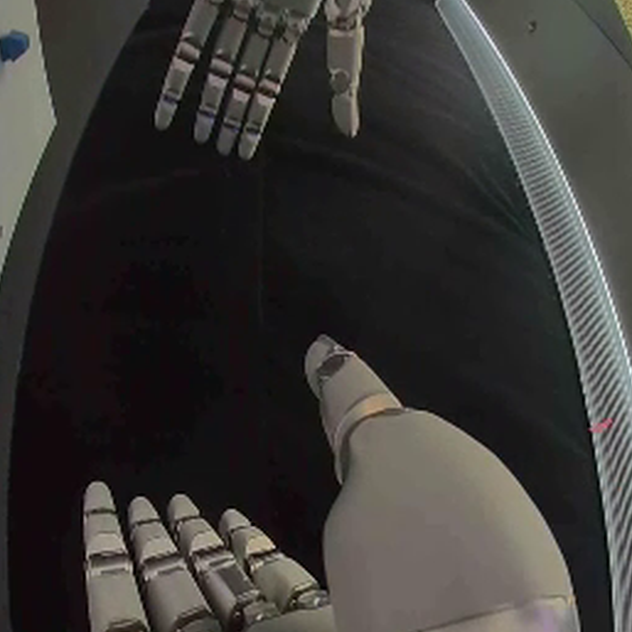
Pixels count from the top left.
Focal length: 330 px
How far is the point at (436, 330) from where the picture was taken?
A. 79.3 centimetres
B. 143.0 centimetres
A
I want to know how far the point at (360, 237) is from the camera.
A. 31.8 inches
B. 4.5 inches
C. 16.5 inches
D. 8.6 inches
A
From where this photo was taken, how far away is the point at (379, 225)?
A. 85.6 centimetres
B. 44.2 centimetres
A
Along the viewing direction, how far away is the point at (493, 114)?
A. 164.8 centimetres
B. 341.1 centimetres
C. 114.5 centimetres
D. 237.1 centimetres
A
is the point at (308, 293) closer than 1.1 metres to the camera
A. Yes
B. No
A
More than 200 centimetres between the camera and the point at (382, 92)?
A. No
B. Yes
A
